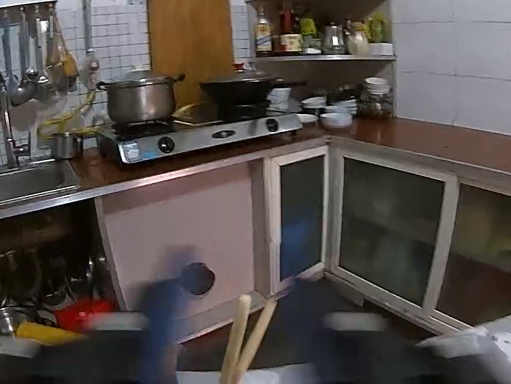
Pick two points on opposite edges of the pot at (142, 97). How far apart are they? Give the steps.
True size ≈ 17.8 cm
Edges: (139, 70), (146, 122)
Apparent size = √((146 − 139)² + (122 − 70)²) = 52 px
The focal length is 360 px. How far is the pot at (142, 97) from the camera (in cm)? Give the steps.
Distance = focal length × true size ÷ apparent size = 360 × 17.8 ÷ 52 = 123.2 cm
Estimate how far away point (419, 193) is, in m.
1.121
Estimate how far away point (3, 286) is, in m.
1.268
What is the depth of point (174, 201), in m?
1.135
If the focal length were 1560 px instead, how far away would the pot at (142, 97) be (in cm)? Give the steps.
Distance = focal length × true size ÷ apparent size = 1560 × 17.8 ÷ 52 = 534.0 cm
